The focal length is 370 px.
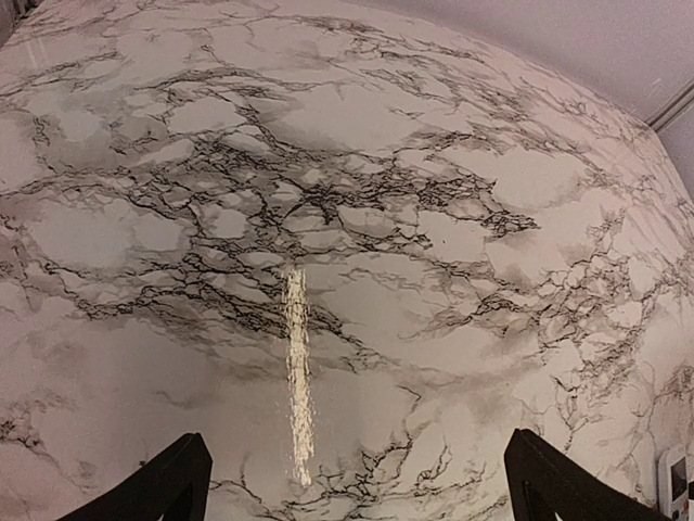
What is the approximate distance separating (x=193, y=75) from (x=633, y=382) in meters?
0.480

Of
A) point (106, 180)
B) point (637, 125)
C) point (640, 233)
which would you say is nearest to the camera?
point (106, 180)

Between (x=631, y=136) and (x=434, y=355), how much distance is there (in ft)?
1.977

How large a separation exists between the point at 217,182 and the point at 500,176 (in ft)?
0.786

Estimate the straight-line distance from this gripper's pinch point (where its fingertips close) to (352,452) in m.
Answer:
0.099

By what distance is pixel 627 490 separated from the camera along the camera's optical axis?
0.215 metres

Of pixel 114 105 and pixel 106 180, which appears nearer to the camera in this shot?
pixel 106 180

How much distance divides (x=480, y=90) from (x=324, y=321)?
0.324 metres

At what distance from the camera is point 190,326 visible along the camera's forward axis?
0.183 metres

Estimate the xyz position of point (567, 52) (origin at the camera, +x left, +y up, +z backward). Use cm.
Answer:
(-36.5, 36.7, -47.7)

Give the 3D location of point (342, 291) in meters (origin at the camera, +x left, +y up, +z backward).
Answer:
(0.007, -0.014, -0.218)

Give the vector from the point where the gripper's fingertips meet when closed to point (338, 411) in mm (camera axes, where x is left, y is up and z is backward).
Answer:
(9, -25, -95)

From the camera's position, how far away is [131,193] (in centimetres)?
20.3

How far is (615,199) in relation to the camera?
0.372 meters

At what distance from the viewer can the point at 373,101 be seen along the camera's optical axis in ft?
0.983

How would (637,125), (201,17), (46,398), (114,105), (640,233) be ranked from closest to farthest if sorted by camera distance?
(46,398) → (114,105) → (201,17) → (640,233) → (637,125)

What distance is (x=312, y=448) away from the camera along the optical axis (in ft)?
0.578

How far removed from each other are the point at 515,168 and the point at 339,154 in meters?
0.178

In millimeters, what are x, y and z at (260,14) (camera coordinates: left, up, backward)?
(100, 271, -319)

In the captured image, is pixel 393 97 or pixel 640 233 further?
pixel 640 233

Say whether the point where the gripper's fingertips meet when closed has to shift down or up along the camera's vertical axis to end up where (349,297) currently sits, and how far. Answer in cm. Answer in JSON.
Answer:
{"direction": "up", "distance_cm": 3.5}

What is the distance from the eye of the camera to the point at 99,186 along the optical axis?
0.197 metres

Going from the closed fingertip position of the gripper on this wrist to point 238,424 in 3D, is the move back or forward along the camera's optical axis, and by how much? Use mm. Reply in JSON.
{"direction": "forward", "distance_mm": 77}

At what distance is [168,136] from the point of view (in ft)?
0.746

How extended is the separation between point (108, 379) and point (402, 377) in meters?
0.166

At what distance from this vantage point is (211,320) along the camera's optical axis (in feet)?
0.619
